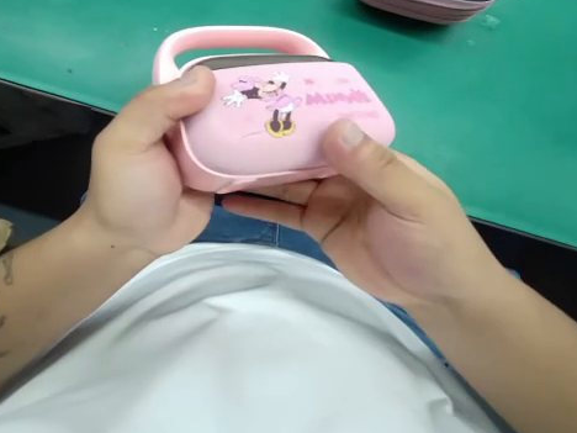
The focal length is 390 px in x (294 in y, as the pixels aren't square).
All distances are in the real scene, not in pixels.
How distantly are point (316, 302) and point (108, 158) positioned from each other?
0.20 m

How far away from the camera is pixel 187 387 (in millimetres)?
194

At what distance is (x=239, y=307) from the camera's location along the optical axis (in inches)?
10.36

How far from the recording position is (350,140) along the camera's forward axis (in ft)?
0.53

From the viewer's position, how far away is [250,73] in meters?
0.16

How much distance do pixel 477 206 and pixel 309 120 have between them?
9.96 inches

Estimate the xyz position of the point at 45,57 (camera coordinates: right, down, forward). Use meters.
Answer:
(-0.193, -0.165, 0.258)

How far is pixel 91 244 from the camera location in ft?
0.58

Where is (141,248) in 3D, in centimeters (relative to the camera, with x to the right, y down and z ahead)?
(-7.4, 2.1, 19.3)

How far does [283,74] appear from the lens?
6.56 inches

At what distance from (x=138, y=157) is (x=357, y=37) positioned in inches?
10.34

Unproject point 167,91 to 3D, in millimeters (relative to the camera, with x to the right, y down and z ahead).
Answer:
(-49, -67, 144)

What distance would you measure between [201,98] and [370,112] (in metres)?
0.08

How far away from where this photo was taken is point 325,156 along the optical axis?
0.545ft

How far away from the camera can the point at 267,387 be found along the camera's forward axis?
222mm

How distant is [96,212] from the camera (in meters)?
0.17
